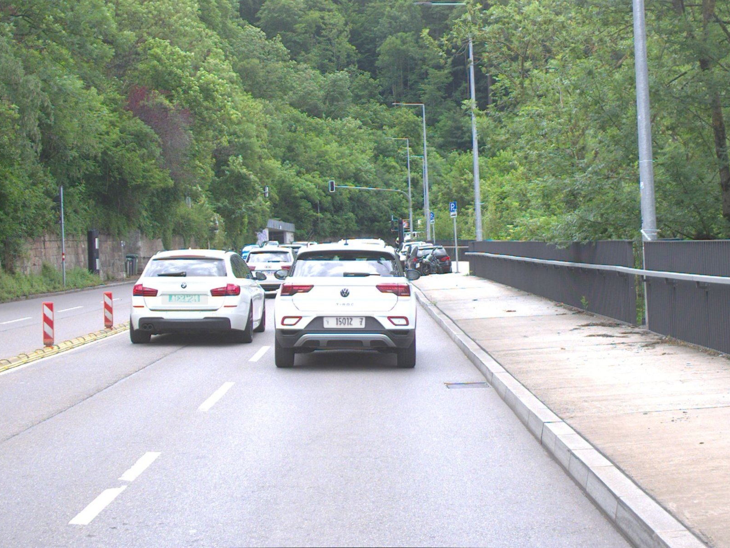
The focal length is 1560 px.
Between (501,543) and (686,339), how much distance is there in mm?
12648

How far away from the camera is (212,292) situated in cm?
2291

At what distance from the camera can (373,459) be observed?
1159 centimetres

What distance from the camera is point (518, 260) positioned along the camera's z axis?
148ft

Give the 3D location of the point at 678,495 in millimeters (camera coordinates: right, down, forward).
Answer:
(1806, 1267, 9037)

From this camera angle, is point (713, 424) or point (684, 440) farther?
point (713, 424)

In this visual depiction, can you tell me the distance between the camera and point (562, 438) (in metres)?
12.0

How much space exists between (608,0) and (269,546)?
70.6 feet

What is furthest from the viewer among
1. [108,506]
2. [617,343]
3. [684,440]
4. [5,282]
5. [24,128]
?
[5,282]

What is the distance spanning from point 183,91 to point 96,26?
16.5 metres

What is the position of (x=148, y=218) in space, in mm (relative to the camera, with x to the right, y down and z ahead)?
(-10535, -2688, 75920)

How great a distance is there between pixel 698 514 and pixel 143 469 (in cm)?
422

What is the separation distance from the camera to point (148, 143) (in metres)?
64.9

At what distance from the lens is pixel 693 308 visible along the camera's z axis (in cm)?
2024

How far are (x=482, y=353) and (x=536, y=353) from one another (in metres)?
1.27

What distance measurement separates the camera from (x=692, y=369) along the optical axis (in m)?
16.6

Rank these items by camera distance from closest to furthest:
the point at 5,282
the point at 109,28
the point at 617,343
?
the point at 617,343
the point at 5,282
the point at 109,28

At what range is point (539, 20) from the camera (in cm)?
3434

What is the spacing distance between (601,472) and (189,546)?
9.66 ft

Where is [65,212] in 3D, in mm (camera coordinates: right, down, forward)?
(-10298, -2104, 53534)

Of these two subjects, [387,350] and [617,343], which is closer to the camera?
[387,350]

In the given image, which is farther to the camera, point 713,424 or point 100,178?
point 100,178

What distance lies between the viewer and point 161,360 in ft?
67.9
